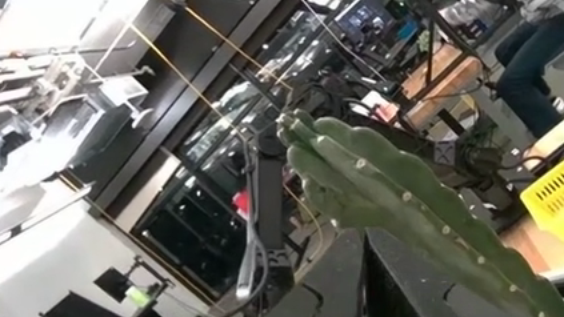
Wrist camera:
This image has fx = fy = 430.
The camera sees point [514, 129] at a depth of 185.3 centimetres.
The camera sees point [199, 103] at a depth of 470.9 centimetres.
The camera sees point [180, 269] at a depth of 494.3 centimetres.
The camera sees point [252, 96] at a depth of 461.0 centimetres.
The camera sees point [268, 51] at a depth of 447.5 centimetres.
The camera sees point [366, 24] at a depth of 327.3 centimetres.
